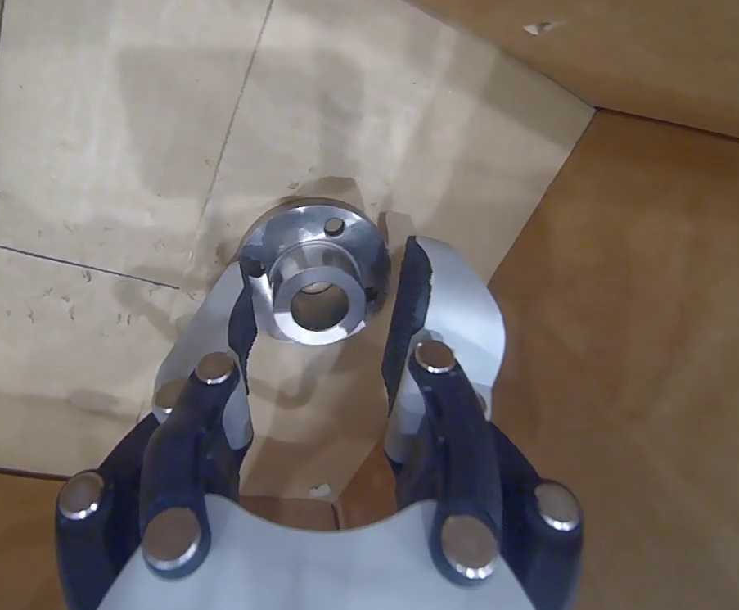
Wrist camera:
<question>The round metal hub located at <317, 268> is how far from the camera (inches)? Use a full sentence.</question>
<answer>The z-distance from the camera to the round metal hub located at <317, 268> is 4.7 inches.</answer>
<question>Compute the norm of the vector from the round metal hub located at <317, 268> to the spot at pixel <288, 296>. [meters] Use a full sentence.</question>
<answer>distance from the round metal hub located at <317, 268> to the spot at pixel <288, 296> is roughly 0.013 meters</answer>
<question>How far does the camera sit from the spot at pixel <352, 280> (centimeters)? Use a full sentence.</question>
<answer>The range from the camera to the spot at pixel <352, 280> is 12.2 centimeters.</answer>
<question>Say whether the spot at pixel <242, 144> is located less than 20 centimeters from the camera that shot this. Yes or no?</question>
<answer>yes</answer>
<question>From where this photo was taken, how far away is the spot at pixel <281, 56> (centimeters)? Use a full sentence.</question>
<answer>Along the camera's viewing axis, the spot at pixel <281, 56> is 10.1 centimeters out.</answer>
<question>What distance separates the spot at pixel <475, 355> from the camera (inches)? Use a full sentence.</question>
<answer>The distance between the lens and the spot at pixel <475, 355> is 3.8 inches.</answer>
